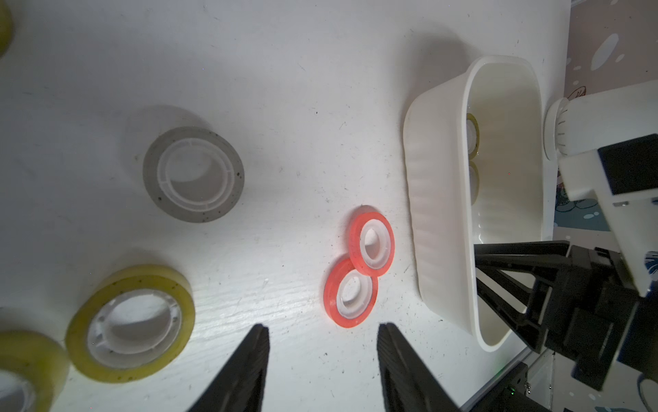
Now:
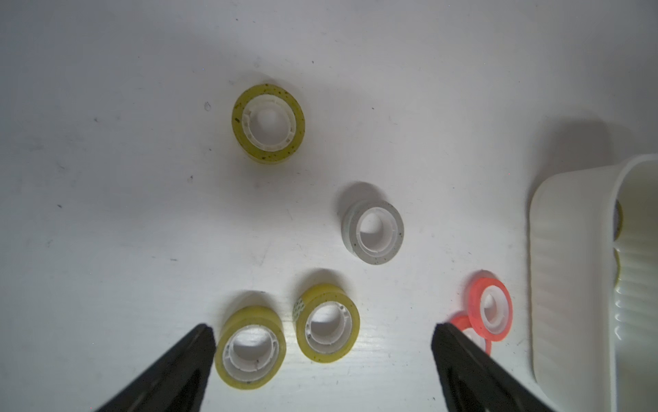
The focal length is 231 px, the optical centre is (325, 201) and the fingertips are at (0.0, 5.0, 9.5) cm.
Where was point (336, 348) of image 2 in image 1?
[161, 352]
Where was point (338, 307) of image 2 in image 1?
[155, 294]
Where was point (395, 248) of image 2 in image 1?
[233, 194]
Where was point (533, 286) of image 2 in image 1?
[412, 212]
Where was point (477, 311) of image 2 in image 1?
[358, 250]
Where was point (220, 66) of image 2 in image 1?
out of view
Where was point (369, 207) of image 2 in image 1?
[176, 139]
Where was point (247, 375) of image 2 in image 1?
out of view
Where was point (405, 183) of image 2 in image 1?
[246, 107]
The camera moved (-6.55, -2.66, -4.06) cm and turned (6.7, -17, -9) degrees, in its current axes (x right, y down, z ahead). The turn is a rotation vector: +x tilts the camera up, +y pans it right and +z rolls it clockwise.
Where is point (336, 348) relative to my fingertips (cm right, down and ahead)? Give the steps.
Same point in image 1: (161, 352)
Lens distortion: small
Without the rotation = (161, 352) rotated by (-6.7, 17, 9) degrees = (220, 344)
Shift in x = 220 - 336 = -116 px
Pixels from centre = 220 - 325 = -105 px
Depth = (focal length * move right - pixels from centre * move ahead) / shift = (231 * (-6.55) - (-105) * (-4.06)) / (-116) = (-1513.05 - 426.3) / (-116) = -1939.35 / (-116) = 16.7 cm
Right of the camera ~ 0.8 cm
Down from the camera ~ 10.0 cm
Offset = (right, down, depth) - fingertips = (0.8, 10.0, 16.7) - (0.0, 5.0, 9.5) = (0.8, 5.0, 7.2) cm
Between the fingers? no
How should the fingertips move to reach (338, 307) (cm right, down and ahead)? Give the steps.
Same point in image 1: (155, 294)
Lens distortion: small
Without the rotation = (155, 294) rotated by (-6.7, 17, 9) degrees = (227, 289)
Shift in x = 227 - 338 = -111 px
Pixels from centre = 227 - 325 = -98 px
Depth = (focal length * move right - pixels from centre * move ahead) / shift = (231 * (-6.55) - (-98) * (-4.06)) / (-111) = (-1513.05 - 397.88) / (-111) = -1910.93 / (-111) = 17.2 cm
Right of the camera ~ 1.0 cm
Down from the camera ~ 7.3 cm
Offset = (right, down, depth) - fingertips = (1.0, 7.3, 17.2) - (0.0, 5.0, 9.5) = (1.0, 2.3, 7.7) cm
Between the fingers? no
